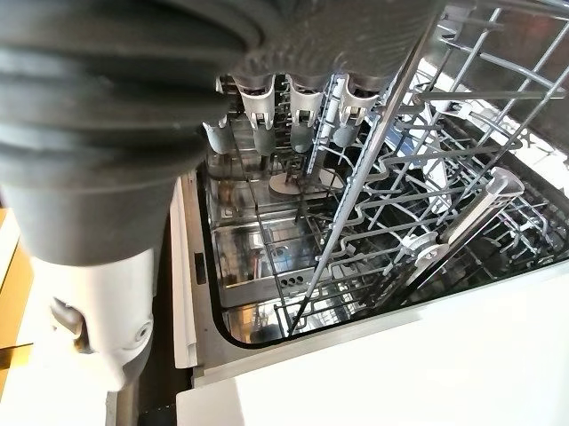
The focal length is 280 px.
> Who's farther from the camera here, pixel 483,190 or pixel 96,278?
Pixel 483,190.
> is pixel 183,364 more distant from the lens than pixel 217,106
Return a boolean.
True
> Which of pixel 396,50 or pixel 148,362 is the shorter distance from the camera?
Pixel 396,50.
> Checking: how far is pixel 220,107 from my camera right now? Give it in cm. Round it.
6 centimeters.
